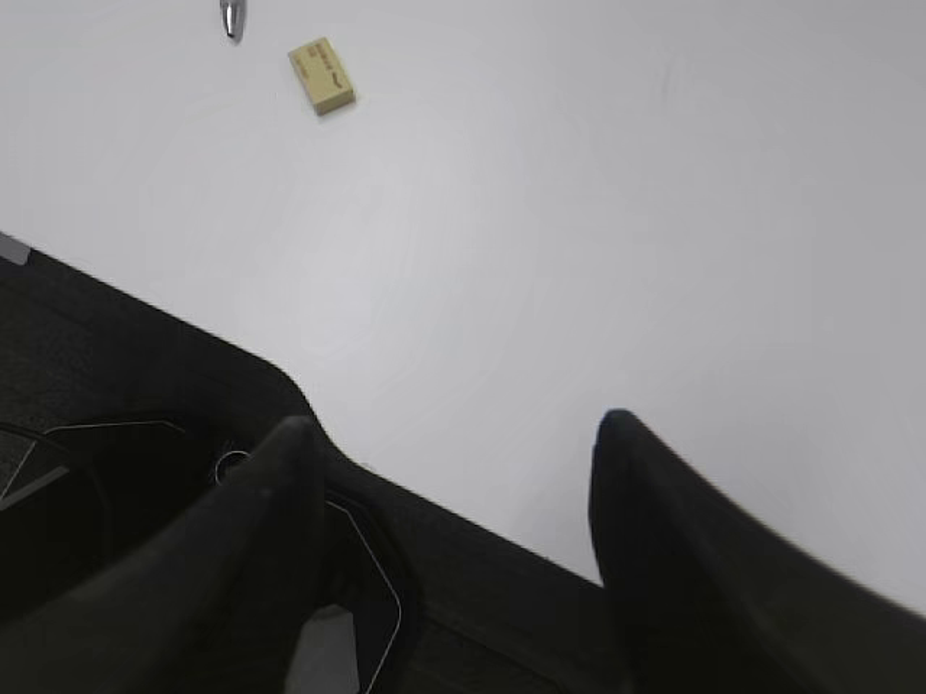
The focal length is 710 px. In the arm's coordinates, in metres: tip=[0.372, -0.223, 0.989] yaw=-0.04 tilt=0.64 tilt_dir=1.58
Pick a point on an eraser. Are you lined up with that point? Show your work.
Eraser: at (321, 75)
Going straight down, the gripper lands at: (469, 471)
Gap right in the image ≈ -0.069 m
Gap up in the image ≈ 0.189 m
Image right, in the arm's axes = (cos(yaw), sin(yaw)) = (cos(-0.04), sin(-0.04)) = (0.999, -0.040)
Image up, in the arm's axes = (-sin(yaw), cos(yaw)) = (0.040, 0.999)
Move = gap right × image right + gap up × image up = -0.069 × (0.999, -0.040) + 0.189 × (0.040, 0.999) = (-0.061, 0.192) m
Target = tip + move = (0.372, -0.223) + (-0.061, 0.192) = (0.311, -0.031) m
Distance to move = √((-0.061)² + 0.192²) = 0.201 m
Lined up (within 0.02 m)? 0.201 ≥ 0.02, so no
